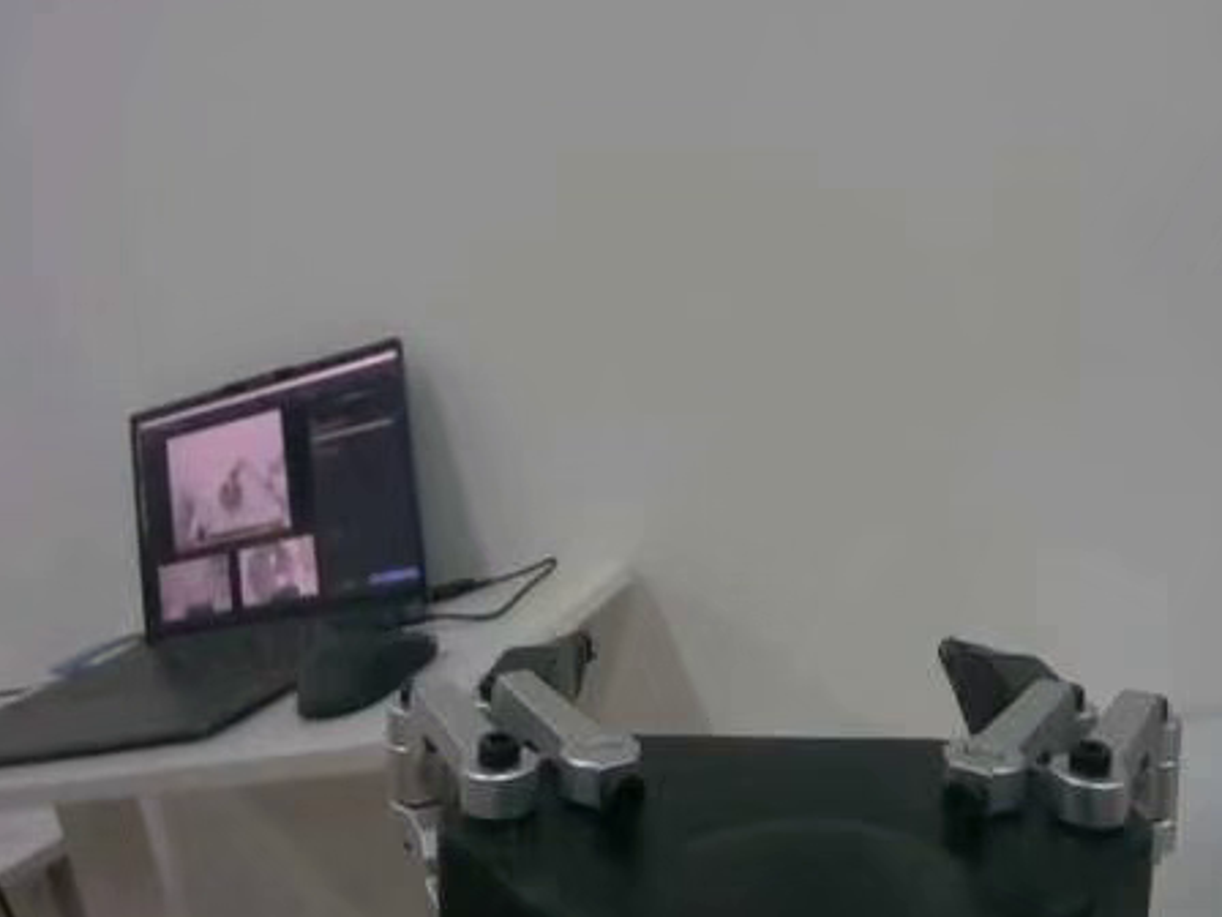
Operator: Which is closer to where the photo was taken from, the mouse @ column 358, row 667 or the laptop @ column 279, row 525?
(1) the mouse (2) the laptop
Robot: 1
Operator: longest dimension the mouse @ column 358, row 667
(1) 9.1 centimeters (2) 5.1 centimeters
Robot: 1
Operator: Please compute the straight-line distance between the mouse @ column 358, row 667 and the laptop @ column 279, row 525.
(1) 21.6 centimeters (2) 37.4 centimeters
Robot: 2
